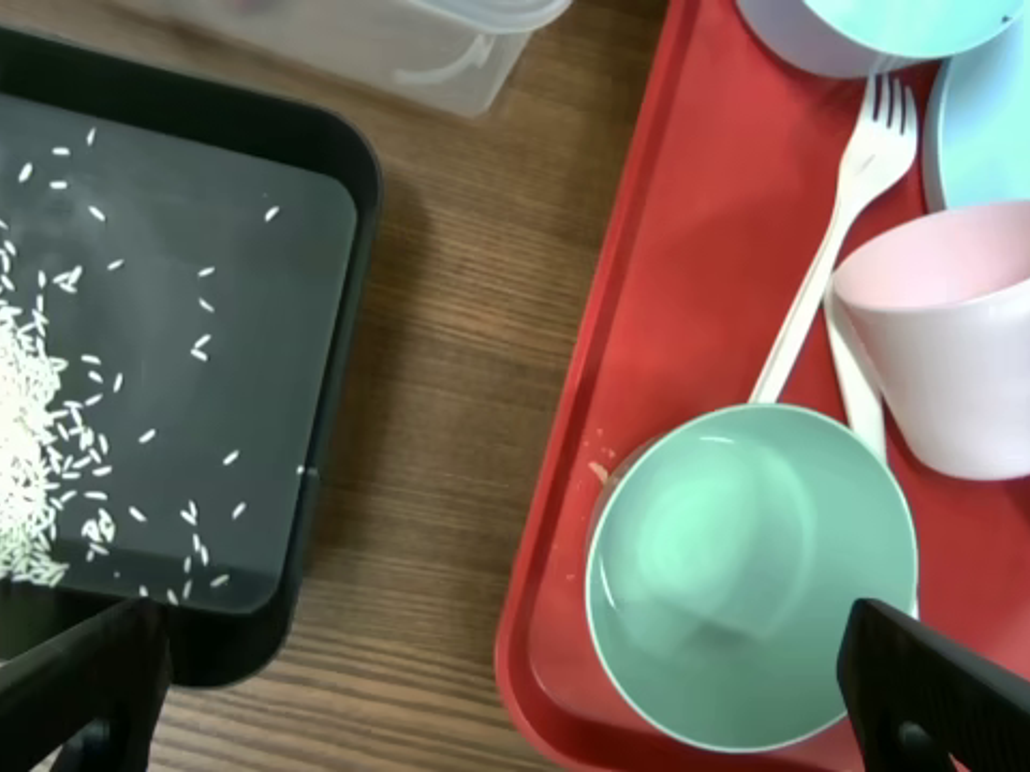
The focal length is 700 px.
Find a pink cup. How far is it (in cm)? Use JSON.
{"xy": [1007, 307], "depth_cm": 21.3}
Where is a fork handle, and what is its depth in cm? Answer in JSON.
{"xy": [805, 303], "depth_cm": 28.1}
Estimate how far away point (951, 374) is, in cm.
23.5
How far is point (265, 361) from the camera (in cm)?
25.3
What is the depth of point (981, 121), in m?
0.290
